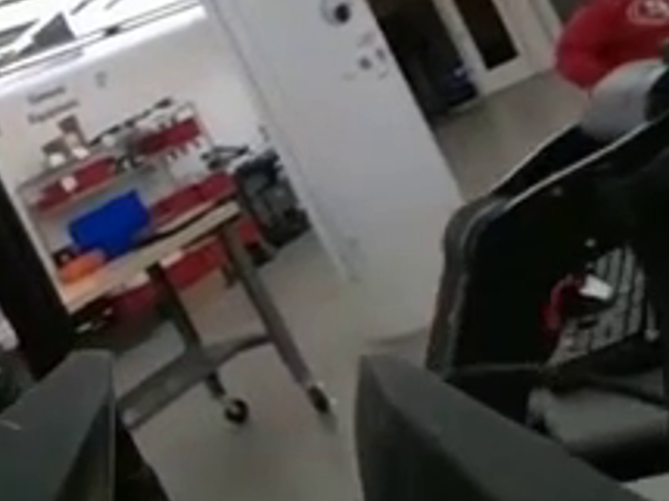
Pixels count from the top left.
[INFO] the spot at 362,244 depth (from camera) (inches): 178
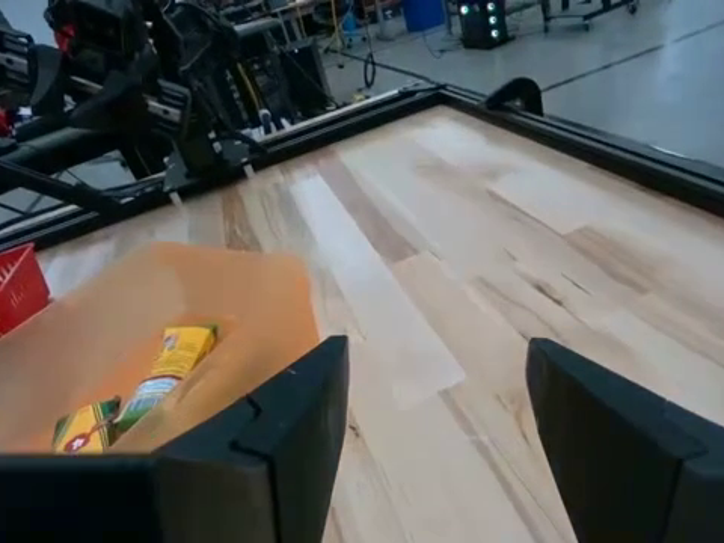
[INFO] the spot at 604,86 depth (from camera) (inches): 114
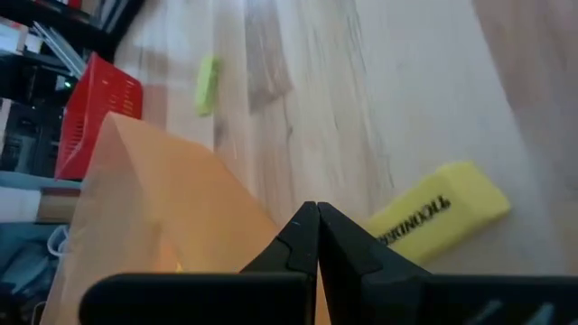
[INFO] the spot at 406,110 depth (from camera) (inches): 5
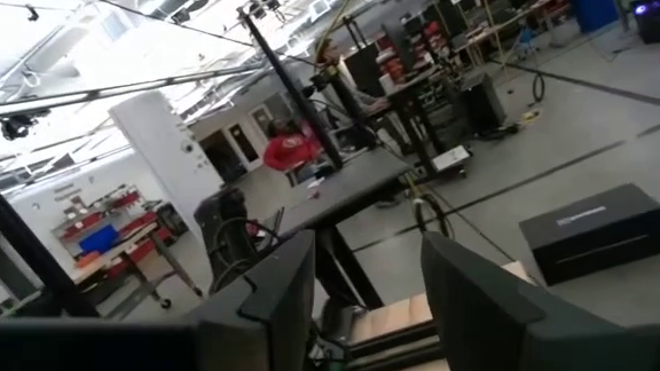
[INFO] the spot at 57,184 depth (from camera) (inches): 164
